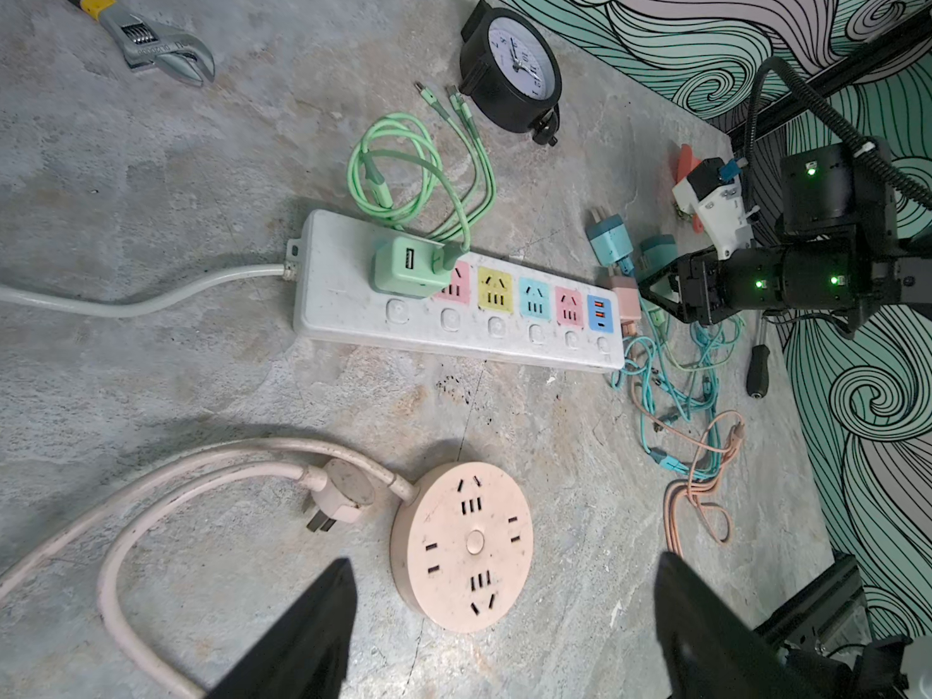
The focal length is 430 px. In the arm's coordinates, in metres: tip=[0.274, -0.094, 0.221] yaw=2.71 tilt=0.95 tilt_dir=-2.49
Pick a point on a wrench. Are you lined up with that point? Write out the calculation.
Wrench: at (152, 45)
Going straight down, the gripper lands at: (313, 523)
Offset right in the image ~ -0.132 m
Offset up in the image ~ 0.263 m
Image right, in the arm's axes = (cos(yaw), sin(yaw)) = (cos(2.71), sin(2.71)) = (-0.908, 0.418)
Image up, in the arm's axes = (-sin(yaw), cos(yaw)) = (-0.418, -0.908)
Move = offset right * image right + offset up * image up = -0.132 * (-0.908, 0.418) + 0.263 * (-0.418, -0.908) = (0.010, -0.294) m
New position = tip + move = (0.274, -0.094) + (0.010, -0.294) = (0.284, -0.388) m
Length of the move = sqrt(0.010**2 + (-0.294)**2) = 0.294 m
Lined up (within 0.02 m)? 0.294 >= 0.02, so no
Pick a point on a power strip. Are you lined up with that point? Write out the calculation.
Power strip: at (510, 313)
Going straight down, the gripper lands at: (313, 523)
Offset right in the image ~ 0.130 m
Offset up in the image ~ 0.147 m
Image right, in the arm's axes = (cos(yaw), sin(yaw)) = (cos(2.71), sin(2.71)) = (-0.908, 0.418)
Image up, in the arm's axes = (-sin(yaw), cos(yaw)) = (-0.418, -0.908)
Move = offset right * image right + offset up * image up = 0.130 * (-0.908, 0.418) + 0.147 * (-0.418, -0.908) = (-0.179, -0.079) m
New position = tip + move = (0.274, -0.094) + (-0.179, -0.079) = (0.095, -0.173) m
Length of the move = sqrt((-0.179)**2 + (-0.079)**2) = 0.196 m
Lined up (within 0.02 m)? 0.196 >= 0.02, so no
